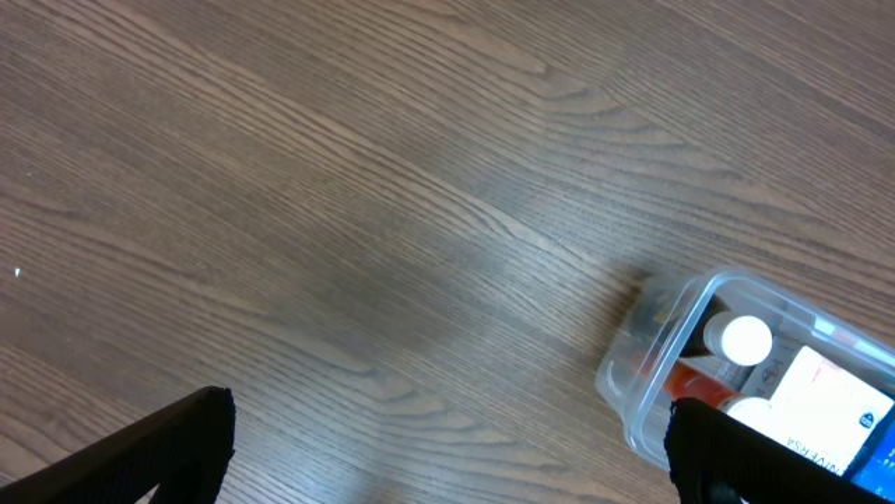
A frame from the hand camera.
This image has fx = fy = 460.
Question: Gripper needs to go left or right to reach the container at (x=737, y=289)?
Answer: right

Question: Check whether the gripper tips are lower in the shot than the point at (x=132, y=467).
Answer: no

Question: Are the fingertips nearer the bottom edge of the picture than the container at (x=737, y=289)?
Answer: yes

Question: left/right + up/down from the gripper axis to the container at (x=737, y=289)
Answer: 18.6cm to the right / 7.7cm down

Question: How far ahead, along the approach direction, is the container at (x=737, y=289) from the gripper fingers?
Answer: 18.1cm

